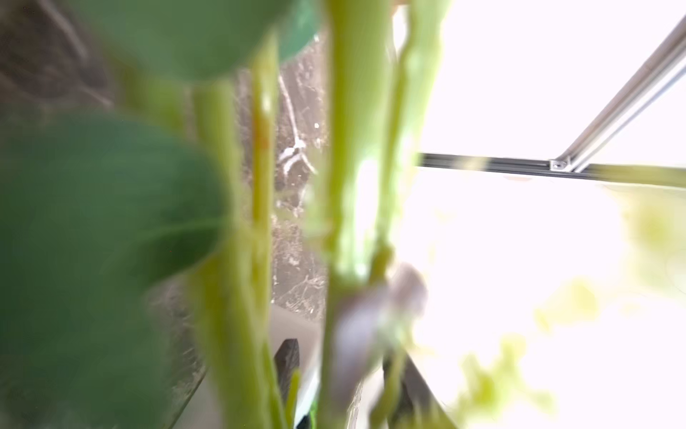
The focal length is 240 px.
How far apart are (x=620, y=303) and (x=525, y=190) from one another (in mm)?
298

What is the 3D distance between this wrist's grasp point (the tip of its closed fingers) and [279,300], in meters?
0.080

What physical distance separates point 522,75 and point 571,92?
104 millimetres

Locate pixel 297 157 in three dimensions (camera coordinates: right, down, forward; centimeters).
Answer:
(-2.8, -3.7, 16.4)

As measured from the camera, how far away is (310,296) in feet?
0.691

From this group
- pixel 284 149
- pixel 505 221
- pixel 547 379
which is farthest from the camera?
pixel 505 221

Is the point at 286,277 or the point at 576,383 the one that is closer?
the point at 286,277

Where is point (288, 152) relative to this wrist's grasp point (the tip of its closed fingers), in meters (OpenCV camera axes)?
(-0.032, -0.087, 0.059)

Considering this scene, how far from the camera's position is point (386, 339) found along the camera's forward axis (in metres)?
0.105

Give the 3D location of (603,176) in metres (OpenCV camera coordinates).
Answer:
(0.663, -0.090, 0.599)

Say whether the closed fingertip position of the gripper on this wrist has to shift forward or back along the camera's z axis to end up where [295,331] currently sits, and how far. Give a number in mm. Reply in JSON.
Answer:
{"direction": "forward", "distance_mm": 46}

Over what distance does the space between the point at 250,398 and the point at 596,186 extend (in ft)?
2.881

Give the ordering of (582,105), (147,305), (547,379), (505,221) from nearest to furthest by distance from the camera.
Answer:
1. (147,305)
2. (582,105)
3. (547,379)
4. (505,221)

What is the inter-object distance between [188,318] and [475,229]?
710 millimetres

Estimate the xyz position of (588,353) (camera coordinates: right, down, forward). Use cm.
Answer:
(53.6, 27.9, 51.2)

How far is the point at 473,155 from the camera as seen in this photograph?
69.9 centimetres

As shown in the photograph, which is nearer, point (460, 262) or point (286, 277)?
point (286, 277)

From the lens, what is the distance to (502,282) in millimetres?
601

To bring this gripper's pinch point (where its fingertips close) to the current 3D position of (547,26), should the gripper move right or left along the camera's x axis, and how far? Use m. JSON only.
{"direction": "right", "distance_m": 0.334}

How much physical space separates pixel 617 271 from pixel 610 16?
50.1cm

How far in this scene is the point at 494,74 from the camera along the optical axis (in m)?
0.472

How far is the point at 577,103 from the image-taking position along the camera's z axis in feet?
1.574

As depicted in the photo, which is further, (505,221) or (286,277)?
(505,221)

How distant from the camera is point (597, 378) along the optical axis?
496mm

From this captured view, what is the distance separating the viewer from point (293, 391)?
82 mm

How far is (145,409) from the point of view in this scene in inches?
3.58

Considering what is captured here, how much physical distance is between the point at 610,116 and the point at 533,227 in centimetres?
26.3
